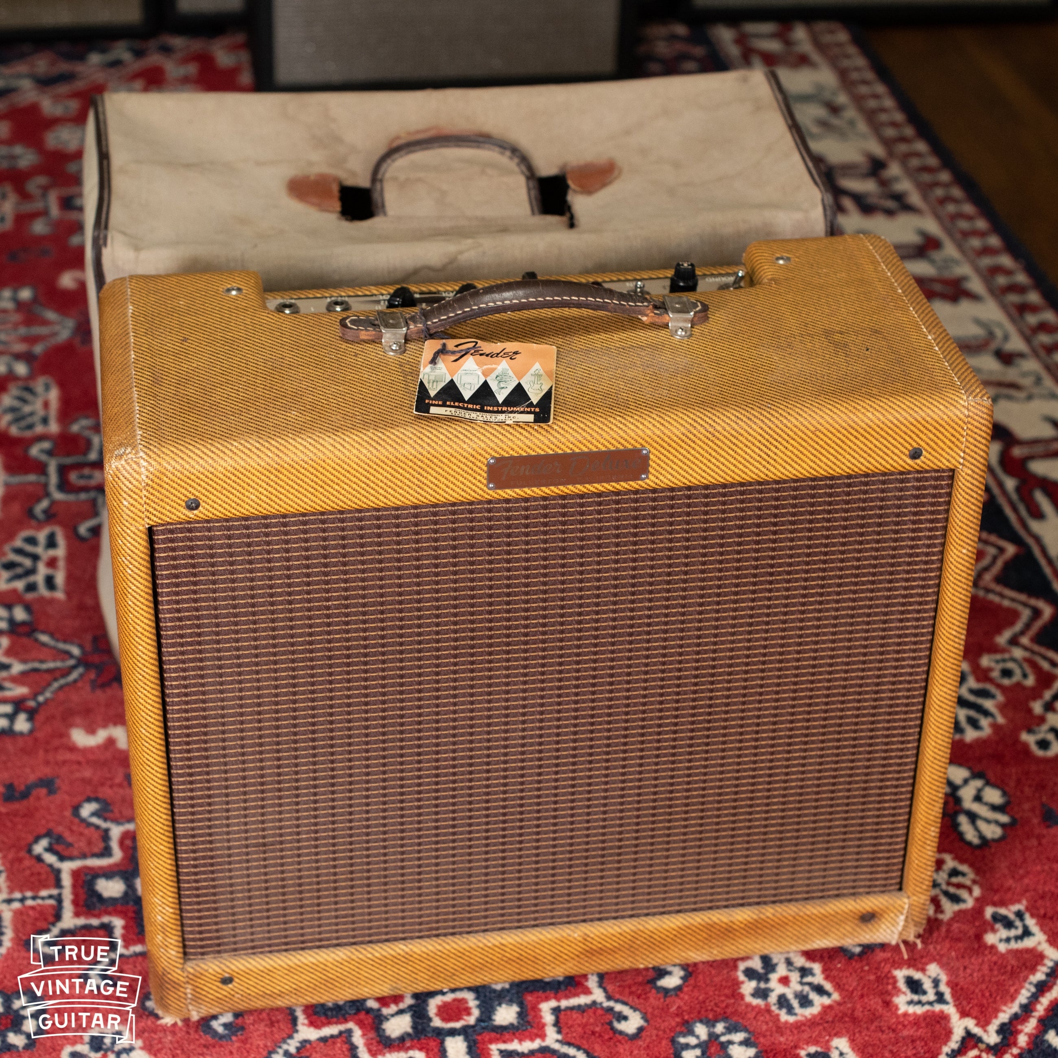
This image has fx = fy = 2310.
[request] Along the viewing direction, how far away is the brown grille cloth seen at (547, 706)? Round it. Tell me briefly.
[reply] The distance from the camera to the brown grille cloth seen at (547, 706) is 143cm.
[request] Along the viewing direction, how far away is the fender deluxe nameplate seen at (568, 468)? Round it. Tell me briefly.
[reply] The distance from the camera to the fender deluxe nameplate seen at (568, 468) is 133cm.
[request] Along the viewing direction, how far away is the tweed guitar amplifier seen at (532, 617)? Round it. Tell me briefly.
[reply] The distance from the camera to the tweed guitar amplifier seen at (532, 617) is 138cm.
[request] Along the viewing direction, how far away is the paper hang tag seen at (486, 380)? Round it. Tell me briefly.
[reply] The distance from the camera to the paper hang tag seen at (486, 380) is 133cm.
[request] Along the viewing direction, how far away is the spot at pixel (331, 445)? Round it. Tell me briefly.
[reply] The distance from the camera to the spot at pixel (331, 445) is 131cm.
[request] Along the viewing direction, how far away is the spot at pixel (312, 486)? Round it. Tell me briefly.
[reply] The distance from the camera to the spot at pixel (312, 486) is 131cm.
